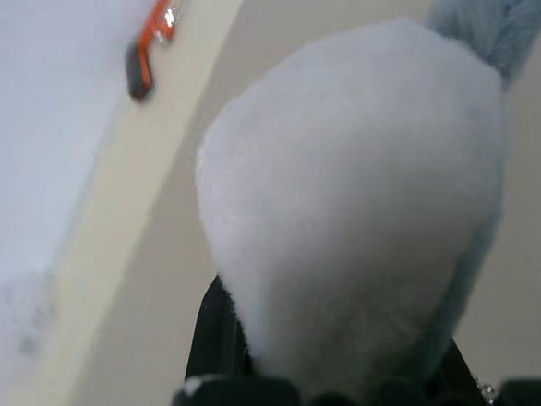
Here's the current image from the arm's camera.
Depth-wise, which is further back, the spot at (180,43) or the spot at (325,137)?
the spot at (180,43)
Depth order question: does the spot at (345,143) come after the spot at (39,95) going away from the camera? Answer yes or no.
no
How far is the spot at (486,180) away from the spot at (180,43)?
about 45.6 cm
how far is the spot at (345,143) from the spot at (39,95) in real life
about 56.9 cm
